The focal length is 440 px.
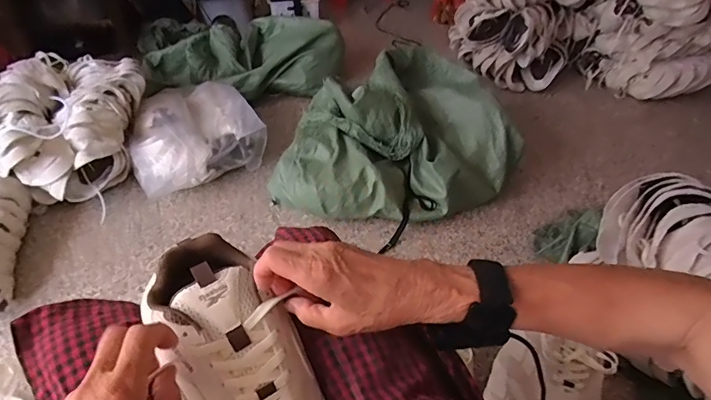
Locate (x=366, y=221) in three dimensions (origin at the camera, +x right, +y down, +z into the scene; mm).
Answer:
(28, 57, 1130)

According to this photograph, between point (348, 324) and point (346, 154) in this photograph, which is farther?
point (346, 154)

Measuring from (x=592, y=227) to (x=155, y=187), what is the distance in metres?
1.05

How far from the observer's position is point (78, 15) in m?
1.76

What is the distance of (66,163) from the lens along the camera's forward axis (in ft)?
3.50

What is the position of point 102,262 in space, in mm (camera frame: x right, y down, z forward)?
(-598, 149, 1018)

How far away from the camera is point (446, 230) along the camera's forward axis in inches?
44.11

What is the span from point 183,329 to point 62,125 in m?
0.96

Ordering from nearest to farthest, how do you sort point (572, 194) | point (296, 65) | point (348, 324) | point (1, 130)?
point (348, 324), point (1, 130), point (572, 194), point (296, 65)

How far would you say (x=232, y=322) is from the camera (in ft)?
1.20

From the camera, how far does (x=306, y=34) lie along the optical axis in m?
1.65

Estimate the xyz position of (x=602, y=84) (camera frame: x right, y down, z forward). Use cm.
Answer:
(89.9, -41.4, 164.6)

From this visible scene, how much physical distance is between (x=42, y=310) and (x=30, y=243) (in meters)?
0.82

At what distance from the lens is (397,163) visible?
3.667 ft

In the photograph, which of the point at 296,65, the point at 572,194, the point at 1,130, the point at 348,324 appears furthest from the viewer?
the point at 296,65

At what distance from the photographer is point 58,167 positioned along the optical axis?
1.06m

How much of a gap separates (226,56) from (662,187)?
1286 millimetres

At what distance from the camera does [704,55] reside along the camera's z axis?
1590 millimetres

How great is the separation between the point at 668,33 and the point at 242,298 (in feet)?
5.62

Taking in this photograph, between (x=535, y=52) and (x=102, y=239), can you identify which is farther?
(x=535, y=52)

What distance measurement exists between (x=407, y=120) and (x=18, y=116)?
938 millimetres

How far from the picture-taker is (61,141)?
1072 mm
